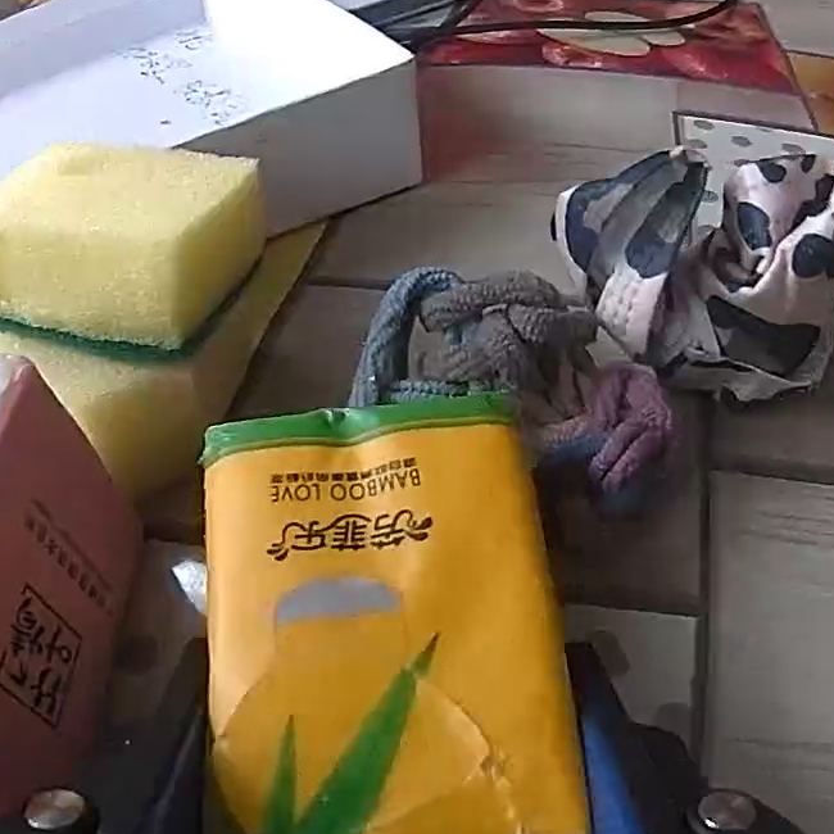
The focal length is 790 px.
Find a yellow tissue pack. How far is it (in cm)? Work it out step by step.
Position in the image: (389, 694)
Edge pixels: (208, 646), (561, 636)
Apparent size = sqrt((561 - 208)^2 + (646 - 636)^2) = 353 px
Real size: about 4.7 cm
Distance from the camera = focal length * real size / apparent size = 790 * 4.7 / 353 = 10.5 cm
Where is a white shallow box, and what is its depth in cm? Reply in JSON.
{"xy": [190, 51], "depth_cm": 33.9}
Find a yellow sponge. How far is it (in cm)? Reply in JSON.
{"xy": [96, 243], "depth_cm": 13.7}
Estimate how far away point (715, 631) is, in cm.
12.9
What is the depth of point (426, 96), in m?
0.281
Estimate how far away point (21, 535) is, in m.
0.113
